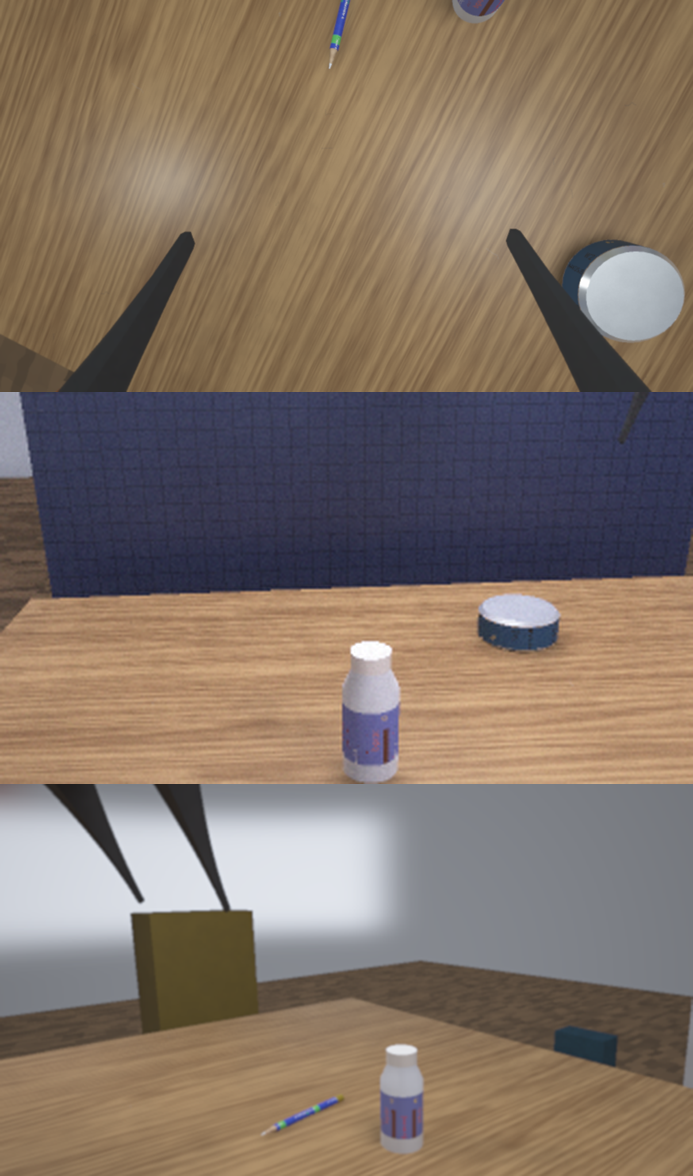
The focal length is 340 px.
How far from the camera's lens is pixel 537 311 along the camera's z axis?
13.10 inches

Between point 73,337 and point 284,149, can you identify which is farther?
point 73,337

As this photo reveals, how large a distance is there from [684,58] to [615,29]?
0.065 meters

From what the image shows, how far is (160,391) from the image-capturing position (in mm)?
375

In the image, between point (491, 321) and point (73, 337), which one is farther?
point (73, 337)

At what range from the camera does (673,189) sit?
31.4 centimetres

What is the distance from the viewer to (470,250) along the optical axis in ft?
1.096

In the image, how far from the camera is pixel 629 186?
317mm

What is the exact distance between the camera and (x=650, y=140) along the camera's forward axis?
0.313 m

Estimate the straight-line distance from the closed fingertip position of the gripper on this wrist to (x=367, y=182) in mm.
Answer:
247

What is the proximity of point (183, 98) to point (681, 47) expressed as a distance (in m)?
0.466

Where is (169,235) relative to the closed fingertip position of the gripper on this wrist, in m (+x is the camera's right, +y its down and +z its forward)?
(-0.185, 0.030, 0.267)

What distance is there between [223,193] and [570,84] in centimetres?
34.8

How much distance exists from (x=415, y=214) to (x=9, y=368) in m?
1.571

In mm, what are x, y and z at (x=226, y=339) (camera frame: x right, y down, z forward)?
(-127, 152, 363)

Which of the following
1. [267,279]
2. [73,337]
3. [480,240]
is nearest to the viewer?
[480,240]

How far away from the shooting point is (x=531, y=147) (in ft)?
1.057

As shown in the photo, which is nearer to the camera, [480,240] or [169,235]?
[480,240]

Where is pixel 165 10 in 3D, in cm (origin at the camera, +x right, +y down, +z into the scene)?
(-18.0, -18.5, 34.3)

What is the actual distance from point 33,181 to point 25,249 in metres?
0.075

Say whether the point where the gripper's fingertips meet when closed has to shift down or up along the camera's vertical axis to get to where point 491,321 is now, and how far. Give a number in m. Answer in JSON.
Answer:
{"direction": "down", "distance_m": 0.112}

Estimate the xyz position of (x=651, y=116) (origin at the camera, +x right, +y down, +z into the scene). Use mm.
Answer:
(275, -72, 311)

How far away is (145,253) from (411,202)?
0.283 metres

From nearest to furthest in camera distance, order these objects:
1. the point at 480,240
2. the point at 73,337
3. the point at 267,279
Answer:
the point at 480,240 < the point at 267,279 < the point at 73,337

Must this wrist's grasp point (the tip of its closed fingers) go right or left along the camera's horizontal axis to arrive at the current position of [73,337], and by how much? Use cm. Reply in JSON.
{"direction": "left", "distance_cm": 30.1}

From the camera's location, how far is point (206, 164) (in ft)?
1.152

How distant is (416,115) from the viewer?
329mm
